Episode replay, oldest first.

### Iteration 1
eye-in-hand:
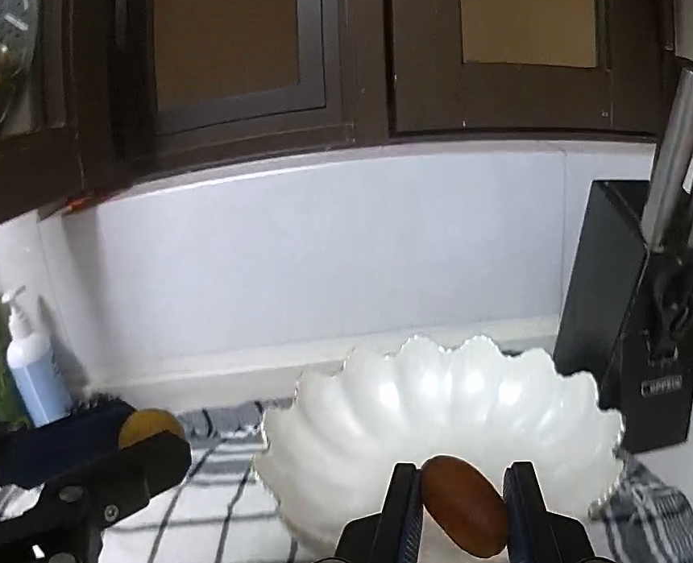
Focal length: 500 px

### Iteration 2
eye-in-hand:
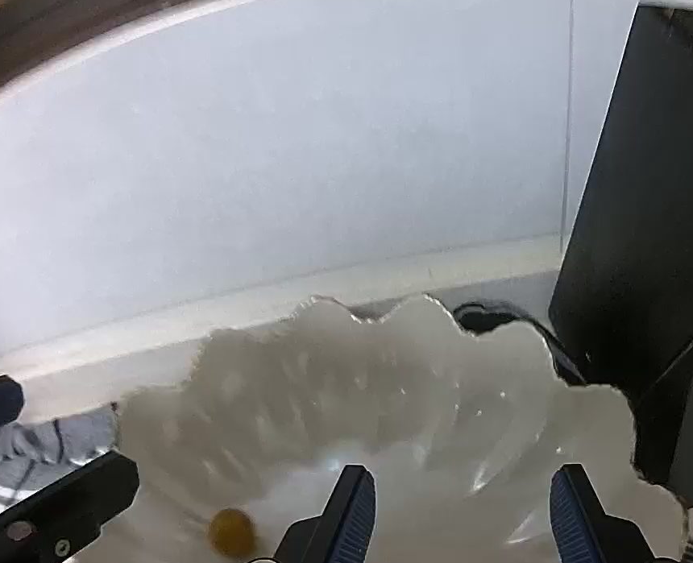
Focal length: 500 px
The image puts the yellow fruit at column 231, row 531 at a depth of 22.3 centimeters.
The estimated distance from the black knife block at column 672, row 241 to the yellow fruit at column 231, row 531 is 23.8 centimeters.
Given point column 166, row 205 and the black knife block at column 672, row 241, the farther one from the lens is point column 166, row 205.
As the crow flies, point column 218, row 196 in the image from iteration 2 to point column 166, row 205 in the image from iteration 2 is 3.6 centimeters.
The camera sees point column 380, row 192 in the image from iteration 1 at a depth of 49.3 centimeters.
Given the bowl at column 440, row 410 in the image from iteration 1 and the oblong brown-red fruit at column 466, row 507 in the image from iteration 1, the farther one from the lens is the bowl.
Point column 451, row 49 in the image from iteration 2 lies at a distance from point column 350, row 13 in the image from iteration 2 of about 6.0 centimeters.
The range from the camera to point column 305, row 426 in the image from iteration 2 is 28.2 centimeters.
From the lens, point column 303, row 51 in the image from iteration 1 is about 58.3 centimeters away.
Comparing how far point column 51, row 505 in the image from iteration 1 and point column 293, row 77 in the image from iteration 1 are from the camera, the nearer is point column 51, row 505 in the image from iteration 1.
